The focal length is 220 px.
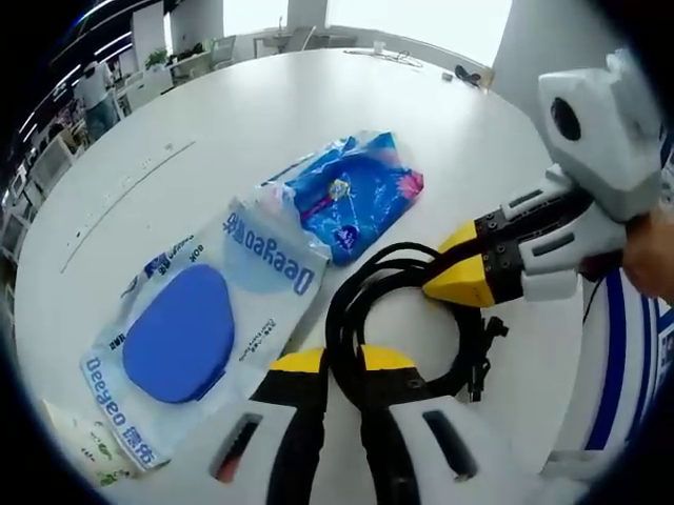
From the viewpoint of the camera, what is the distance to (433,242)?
0.570 ft

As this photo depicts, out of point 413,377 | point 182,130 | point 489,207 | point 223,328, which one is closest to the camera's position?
point 413,377

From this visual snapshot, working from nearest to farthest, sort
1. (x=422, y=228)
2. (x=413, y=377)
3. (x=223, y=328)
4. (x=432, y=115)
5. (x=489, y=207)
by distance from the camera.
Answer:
(x=413, y=377) → (x=223, y=328) → (x=422, y=228) → (x=489, y=207) → (x=432, y=115)

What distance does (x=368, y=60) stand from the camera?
2.148 ft

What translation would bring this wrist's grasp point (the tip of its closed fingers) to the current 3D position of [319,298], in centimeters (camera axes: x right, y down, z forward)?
(-1.3, -1.9, 1.6)

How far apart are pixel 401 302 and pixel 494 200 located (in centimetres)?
19.0

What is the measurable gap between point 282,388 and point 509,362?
0.549 feet

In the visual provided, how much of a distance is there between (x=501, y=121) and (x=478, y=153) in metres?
0.399

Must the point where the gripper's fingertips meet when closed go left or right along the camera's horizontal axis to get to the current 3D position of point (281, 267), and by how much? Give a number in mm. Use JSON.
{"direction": "left", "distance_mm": 34}

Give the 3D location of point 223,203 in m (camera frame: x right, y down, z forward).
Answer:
(-0.107, -0.042, 0.175)

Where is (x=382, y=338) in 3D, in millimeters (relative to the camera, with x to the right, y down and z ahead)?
(25, 55, 130)

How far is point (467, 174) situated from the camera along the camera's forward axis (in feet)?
0.785

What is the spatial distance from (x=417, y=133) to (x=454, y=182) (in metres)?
0.111

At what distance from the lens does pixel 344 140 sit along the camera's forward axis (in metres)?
0.226

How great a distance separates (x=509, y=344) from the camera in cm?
12.9

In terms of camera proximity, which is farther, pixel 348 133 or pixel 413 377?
pixel 348 133

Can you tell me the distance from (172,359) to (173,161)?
243mm

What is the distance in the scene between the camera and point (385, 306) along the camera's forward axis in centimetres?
14.2

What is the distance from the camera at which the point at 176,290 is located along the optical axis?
119mm

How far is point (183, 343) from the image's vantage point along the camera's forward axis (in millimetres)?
101

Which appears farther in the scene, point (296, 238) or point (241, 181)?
point (241, 181)

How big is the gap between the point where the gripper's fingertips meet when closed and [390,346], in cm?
3.4

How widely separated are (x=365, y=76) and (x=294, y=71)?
0.197 meters

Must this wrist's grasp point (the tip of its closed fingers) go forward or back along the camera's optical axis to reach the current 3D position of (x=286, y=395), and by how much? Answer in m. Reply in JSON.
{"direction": "back", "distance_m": 0.061}

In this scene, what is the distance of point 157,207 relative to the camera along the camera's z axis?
167 mm

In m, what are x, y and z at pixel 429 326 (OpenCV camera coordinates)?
(0.058, 0.052, 0.136)
